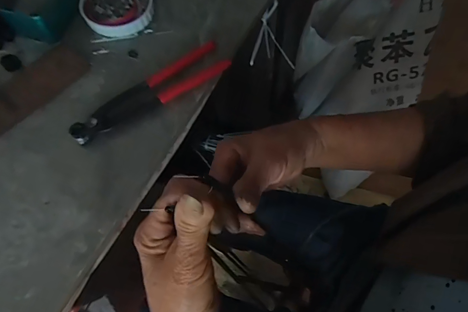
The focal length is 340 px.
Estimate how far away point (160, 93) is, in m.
0.381
